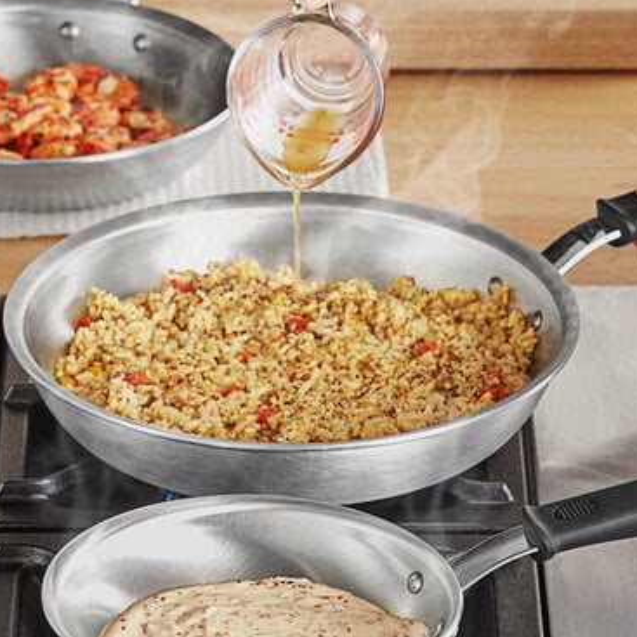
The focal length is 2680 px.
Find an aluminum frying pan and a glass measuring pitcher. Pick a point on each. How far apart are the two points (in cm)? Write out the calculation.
Aluminum frying pan: pixel (334, 563), depth ~ 131.7 cm
Glass measuring pitcher: pixel (309, 91), depth ~ 154.7 cm
Offset in the image plane ~ 24.8 cm
Depth offset = 154.7 - 131.7 = 23.0 cm
Straight-line distance = sqrt(offset in the image plane**2 + depth offset**2) = sqrt(24.8**2 + 23.0**2) = 33.8 cm
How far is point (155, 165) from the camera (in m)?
1.617
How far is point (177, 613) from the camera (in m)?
1.295
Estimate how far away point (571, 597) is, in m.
1.358
